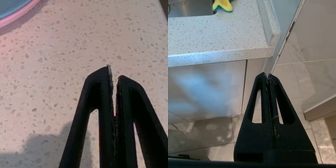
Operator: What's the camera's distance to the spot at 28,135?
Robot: 26.7 centimetres
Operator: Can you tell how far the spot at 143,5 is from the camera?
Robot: 33.4 centimetres
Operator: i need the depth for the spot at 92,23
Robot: 32.0 centimetres
